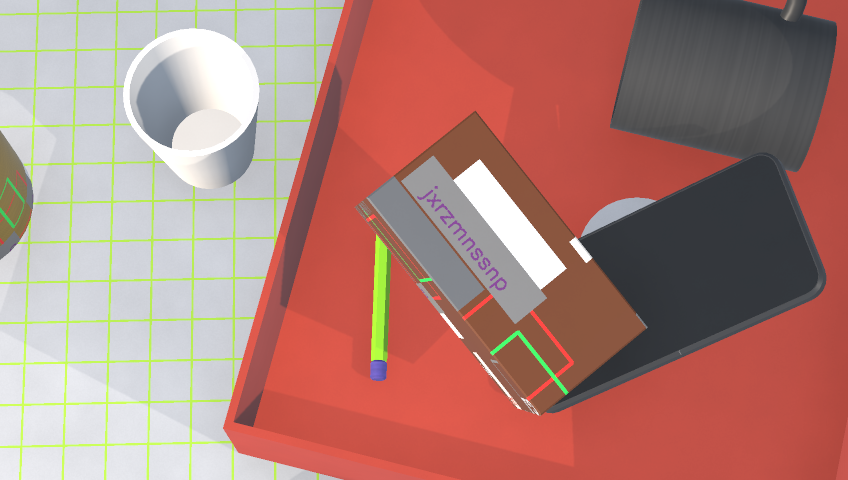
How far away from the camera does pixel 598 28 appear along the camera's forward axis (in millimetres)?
981

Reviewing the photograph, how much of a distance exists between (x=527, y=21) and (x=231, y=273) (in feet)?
0.689

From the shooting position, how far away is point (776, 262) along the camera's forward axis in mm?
864

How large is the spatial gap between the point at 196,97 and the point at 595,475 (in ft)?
0.935

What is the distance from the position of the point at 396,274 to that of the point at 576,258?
149mm

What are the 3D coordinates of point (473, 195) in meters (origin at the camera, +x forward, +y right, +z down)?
(0.818, 0.022, -0.020)

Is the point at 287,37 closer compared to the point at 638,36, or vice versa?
the point at 638,36

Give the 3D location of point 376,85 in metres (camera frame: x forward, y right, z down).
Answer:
(0.972, -0.025, -0.083)

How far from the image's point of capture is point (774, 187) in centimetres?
87.2

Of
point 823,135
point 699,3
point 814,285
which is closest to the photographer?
point 814,285

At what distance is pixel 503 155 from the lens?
32.27 inches

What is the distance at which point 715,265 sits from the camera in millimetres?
879

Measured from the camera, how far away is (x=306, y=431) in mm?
922

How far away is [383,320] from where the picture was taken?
93.0 cm

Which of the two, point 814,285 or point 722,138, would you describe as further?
point 722,138

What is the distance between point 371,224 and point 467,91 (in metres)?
0.130

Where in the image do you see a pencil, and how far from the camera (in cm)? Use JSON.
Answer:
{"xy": [380, 312], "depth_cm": 93.1}

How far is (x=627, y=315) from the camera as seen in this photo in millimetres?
823

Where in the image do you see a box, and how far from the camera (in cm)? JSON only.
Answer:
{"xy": [501, 266], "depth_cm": 81.8}
